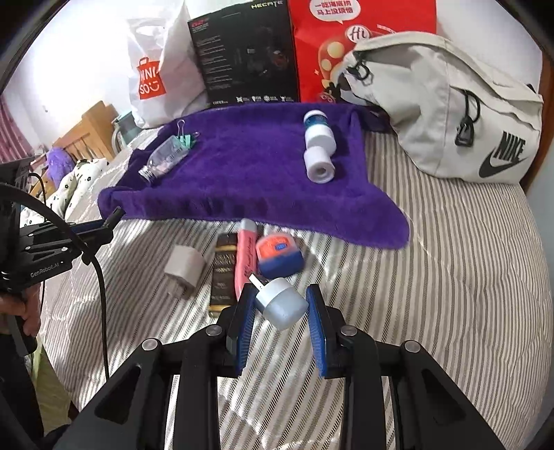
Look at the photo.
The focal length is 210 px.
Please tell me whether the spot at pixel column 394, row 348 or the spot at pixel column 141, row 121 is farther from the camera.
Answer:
The spot at pixel column 141, row 121.
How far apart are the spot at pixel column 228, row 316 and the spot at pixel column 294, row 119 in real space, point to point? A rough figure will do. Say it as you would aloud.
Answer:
Three hundred four millimetres.
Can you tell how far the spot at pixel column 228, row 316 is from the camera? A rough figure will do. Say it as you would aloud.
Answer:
Eighty-eight millimetres.
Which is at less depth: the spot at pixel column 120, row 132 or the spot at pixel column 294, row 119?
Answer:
The spot at pixel column 294, row 119.
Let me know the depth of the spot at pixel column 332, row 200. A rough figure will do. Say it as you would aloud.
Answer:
One hundred sixty-four millimetres.
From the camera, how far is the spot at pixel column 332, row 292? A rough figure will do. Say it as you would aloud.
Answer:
One hundred sixty-three millimetres.
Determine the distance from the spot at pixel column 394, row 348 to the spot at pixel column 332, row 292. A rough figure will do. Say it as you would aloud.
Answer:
Ninety-seven millimetres.
